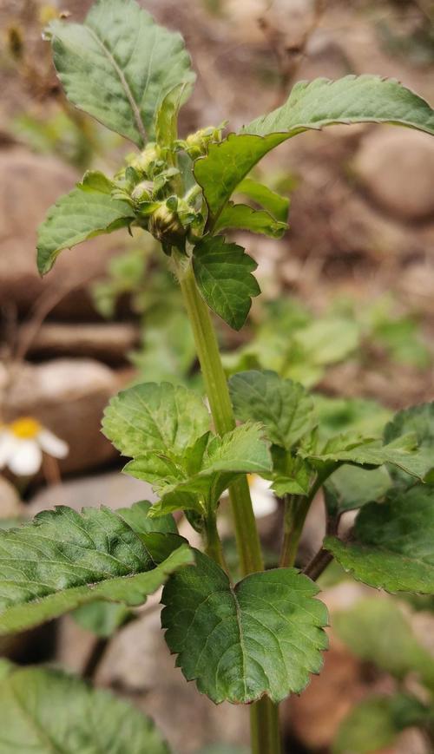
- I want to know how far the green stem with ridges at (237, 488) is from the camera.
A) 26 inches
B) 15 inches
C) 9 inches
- C) 9 inches
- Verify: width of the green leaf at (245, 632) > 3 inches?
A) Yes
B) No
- B) No
